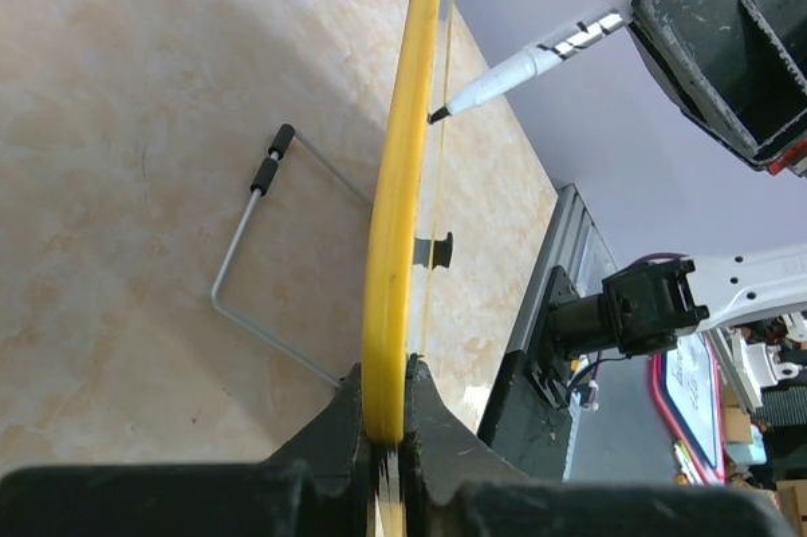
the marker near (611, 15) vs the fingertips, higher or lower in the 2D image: Higher
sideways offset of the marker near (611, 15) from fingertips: Right by 6.6 centimeters
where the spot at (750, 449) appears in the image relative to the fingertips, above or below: Below
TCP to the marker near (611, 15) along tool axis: 8.6 centimeters
